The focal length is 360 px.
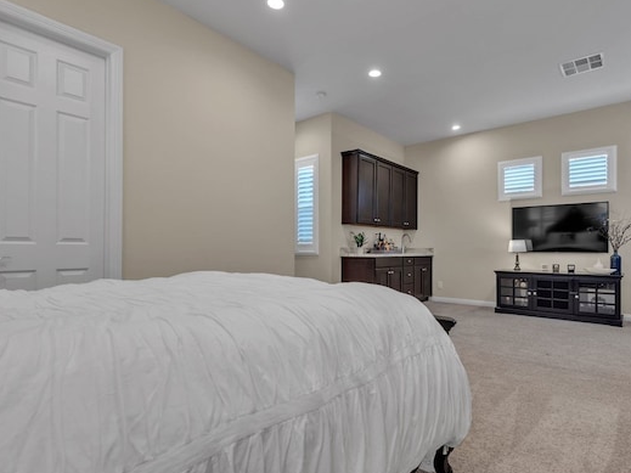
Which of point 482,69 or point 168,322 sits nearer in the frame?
point 168,322

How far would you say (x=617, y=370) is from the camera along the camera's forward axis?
2724mm

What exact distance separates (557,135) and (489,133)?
1.04 meters

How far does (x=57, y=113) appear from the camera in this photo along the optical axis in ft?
8.44

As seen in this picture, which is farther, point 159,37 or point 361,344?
point 159,37

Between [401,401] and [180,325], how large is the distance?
0.71m

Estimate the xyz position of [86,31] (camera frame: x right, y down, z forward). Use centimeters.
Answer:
(-160, -144, 266)

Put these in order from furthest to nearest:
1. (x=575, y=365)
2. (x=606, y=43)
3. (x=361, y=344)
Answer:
(x=606, y=43), (x=575, y=365), (x=361, y=344)

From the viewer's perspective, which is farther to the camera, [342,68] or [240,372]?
[342,68]

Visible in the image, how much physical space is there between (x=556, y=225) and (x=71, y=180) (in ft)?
19.5

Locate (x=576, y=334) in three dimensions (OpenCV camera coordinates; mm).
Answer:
(2982, 1124, 3878)

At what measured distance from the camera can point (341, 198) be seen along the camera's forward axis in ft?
18.0

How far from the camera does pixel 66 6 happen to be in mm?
2574

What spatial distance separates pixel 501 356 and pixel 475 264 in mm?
3193

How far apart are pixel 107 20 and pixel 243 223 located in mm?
1862

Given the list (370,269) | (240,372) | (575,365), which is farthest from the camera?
(370,269)

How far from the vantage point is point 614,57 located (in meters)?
3.65

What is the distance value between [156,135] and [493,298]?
5.47 metres

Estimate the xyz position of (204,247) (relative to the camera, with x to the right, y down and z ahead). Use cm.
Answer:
(-98, 10, 328)

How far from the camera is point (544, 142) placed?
5.44 m

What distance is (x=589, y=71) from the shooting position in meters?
3.94

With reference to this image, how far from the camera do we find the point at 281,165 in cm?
398

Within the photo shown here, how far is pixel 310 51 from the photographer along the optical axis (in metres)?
3.74
